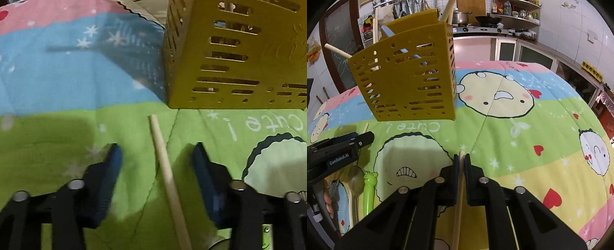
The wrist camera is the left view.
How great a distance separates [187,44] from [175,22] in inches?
1.16

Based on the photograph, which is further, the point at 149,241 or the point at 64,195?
the point at 149,241

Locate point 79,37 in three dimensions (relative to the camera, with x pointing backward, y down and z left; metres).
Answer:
(-0.166, -0.083, 0.073)

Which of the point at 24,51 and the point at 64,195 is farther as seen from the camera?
the point at 24,51

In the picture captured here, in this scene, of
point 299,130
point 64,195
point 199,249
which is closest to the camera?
point 64,195

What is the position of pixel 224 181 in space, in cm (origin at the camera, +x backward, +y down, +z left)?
(-8.5, 2.7, -3.3)

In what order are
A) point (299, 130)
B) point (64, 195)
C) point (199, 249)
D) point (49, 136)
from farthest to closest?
point (299, 130) → point (49, 136) → point (199, 249) → point (64, 195)

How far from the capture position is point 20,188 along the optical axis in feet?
0.337

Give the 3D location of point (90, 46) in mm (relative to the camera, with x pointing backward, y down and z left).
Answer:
(-162, -71, 59)

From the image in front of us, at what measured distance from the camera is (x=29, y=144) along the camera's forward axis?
0.117 metres

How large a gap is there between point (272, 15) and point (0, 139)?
0.197m

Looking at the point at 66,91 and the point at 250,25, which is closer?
the point at 250,25

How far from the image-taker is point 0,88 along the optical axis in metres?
0.133

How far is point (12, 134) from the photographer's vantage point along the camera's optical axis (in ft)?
0.387

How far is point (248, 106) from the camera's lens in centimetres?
14.7

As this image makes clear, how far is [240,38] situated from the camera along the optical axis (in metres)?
0.091

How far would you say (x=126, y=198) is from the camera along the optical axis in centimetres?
11.0

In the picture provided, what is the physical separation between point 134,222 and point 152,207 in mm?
14

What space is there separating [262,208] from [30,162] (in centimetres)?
13.5

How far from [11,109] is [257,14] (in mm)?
181

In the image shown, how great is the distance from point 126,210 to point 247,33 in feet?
0.398

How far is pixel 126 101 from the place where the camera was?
141 mm

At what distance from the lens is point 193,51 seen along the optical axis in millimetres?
101
